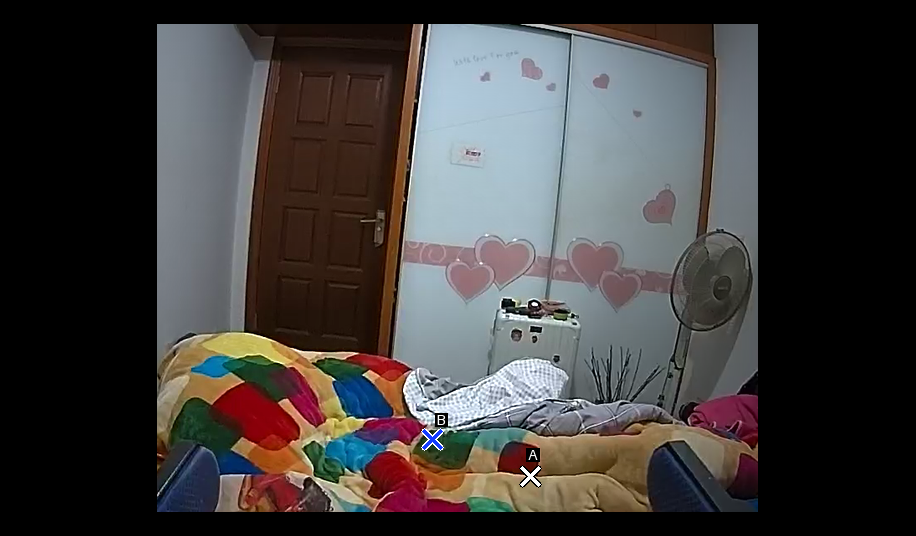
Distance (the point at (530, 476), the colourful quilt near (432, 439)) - 0.24 m
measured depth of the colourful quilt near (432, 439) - 1.07 m
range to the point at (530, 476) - 0.95 m
